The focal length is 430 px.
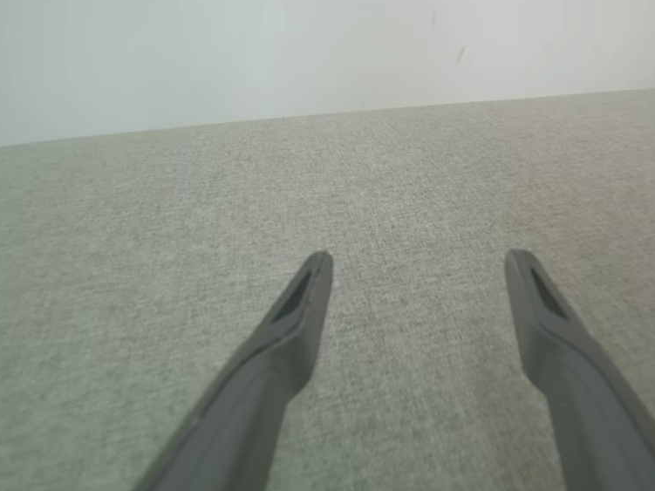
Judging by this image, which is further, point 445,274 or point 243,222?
point 243,222

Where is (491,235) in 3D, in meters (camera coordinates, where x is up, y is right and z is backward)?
(0.004, 0.061, -0.151)

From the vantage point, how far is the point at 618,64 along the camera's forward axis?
0.483 metres

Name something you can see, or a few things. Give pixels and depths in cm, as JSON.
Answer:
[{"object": "pale wall", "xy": [291, 24], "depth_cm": 42.8}]

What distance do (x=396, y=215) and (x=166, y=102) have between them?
0.365m

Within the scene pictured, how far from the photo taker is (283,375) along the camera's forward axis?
8.3 cm

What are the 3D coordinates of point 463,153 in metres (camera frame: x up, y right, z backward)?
(0.049, 0.071, -0.214)

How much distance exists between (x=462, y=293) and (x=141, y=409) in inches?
3.66

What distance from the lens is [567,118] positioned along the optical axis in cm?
26.3

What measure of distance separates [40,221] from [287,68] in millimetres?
319

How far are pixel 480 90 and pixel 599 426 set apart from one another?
0.497m

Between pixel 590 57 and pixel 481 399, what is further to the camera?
pixel 590 57

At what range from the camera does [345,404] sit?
0.349 ft

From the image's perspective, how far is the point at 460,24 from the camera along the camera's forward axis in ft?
1.450

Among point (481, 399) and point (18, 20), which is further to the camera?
point (18, 20)

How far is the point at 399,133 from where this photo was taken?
0.243m

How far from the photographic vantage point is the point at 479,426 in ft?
0.317

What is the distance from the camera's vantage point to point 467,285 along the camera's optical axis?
0.132m
